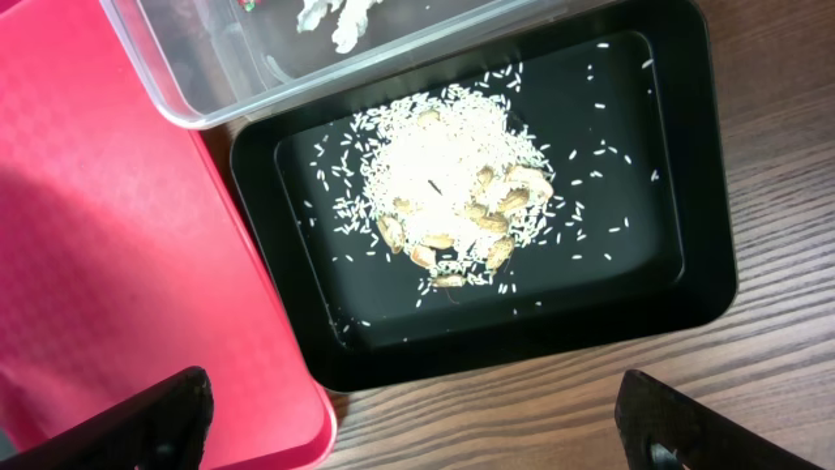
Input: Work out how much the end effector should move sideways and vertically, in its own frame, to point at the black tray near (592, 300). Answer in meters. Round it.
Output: Right 0.12 meters, down 0.09 meters
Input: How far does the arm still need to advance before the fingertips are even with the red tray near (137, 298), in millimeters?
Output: 208 millimeters
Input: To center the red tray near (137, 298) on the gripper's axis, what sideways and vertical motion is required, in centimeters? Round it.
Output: Left 22 centimeters, down 11 centimeters
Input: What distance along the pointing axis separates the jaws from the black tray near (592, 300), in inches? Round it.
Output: 7 inches
